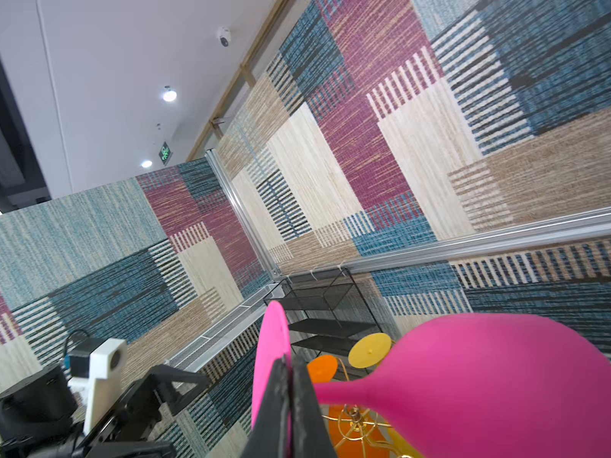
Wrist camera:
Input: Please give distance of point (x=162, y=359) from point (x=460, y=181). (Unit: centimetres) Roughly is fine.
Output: About 89 centimetres.
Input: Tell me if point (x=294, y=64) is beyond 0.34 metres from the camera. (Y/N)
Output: Y.
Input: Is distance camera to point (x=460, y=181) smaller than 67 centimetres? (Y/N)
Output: Y.
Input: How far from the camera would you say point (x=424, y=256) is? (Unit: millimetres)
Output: About 574 millimetres.
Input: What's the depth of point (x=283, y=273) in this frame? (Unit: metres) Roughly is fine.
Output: About 1.04 metres.
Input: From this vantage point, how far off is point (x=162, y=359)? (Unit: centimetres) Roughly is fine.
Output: About 75 centimetres.
